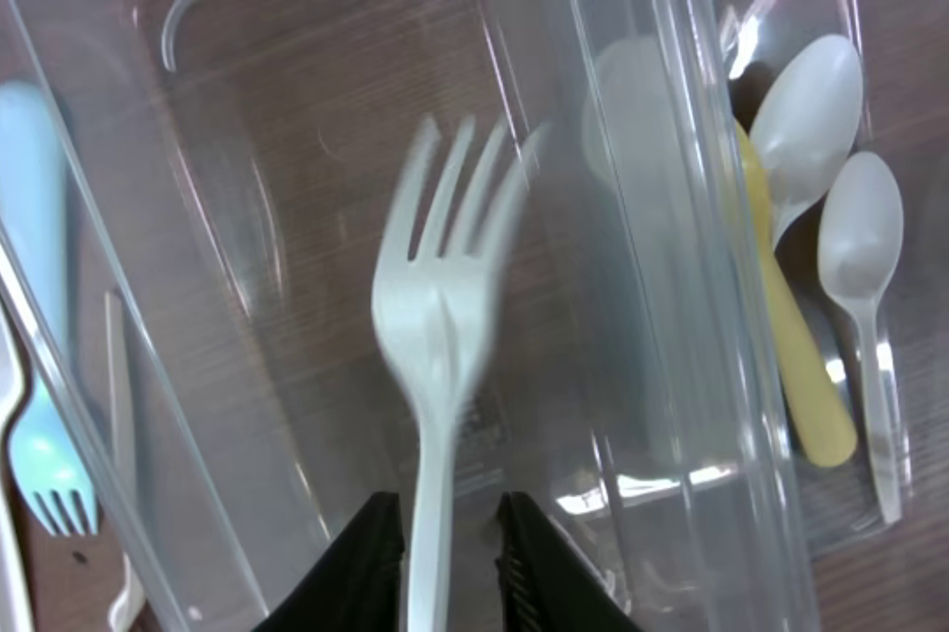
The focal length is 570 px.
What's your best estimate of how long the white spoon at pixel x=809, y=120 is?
5.9cm
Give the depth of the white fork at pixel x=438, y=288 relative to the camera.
20.5cm
